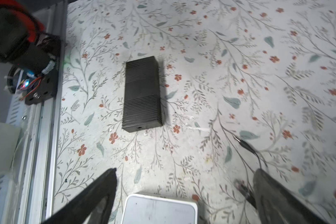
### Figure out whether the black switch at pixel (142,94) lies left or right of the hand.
left

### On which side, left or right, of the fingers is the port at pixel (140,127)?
left

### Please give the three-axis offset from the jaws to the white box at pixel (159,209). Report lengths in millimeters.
34 left, 125 down and 44 forward

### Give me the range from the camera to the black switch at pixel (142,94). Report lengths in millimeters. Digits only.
267

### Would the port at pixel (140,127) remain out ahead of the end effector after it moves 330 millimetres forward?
No.

